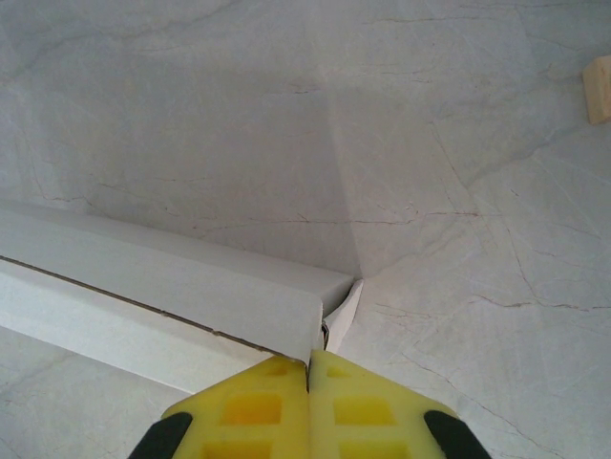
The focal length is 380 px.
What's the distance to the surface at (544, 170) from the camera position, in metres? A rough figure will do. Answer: 0.20 metres
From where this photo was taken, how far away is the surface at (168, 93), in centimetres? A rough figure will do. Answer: 25 centimetres
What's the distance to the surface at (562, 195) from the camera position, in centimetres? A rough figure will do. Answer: 20 centimetres
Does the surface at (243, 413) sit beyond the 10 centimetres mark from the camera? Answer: No
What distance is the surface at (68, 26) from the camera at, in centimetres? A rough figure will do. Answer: 27 centimetres
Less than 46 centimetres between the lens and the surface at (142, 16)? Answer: Yes
